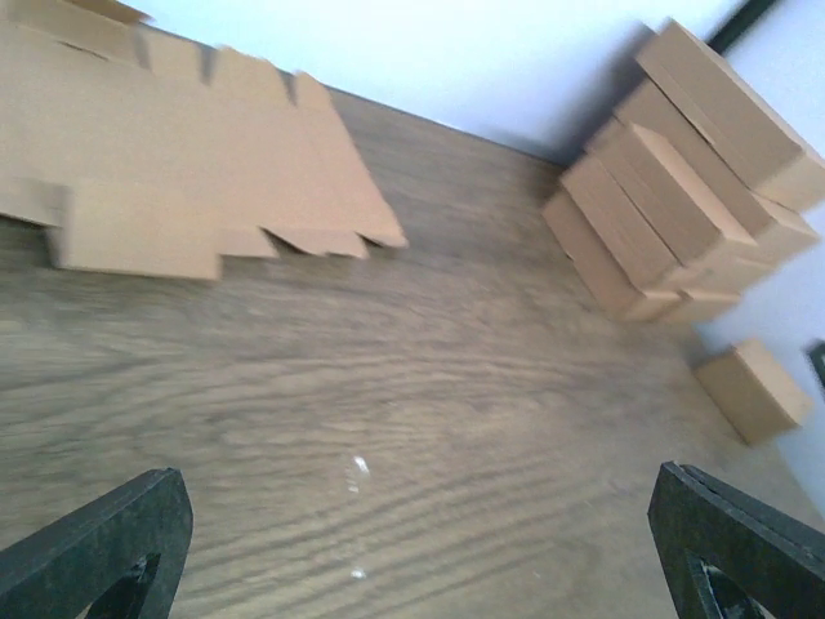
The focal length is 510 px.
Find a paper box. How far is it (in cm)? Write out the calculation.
Location: (623, 302)
Opposite edges: (544, 213), (655, 315)
Span in the image = sqrt((655 - 544)^2 + (315 - 213)^2) = 151 px
Real span: about 19.5 cm
Depth = focal length * real span / span in the image = 510 * 19.5 / 151 = 65.9 cm
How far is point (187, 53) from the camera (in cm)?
45.3
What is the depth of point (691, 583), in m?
0.083
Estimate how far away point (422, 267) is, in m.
0.475
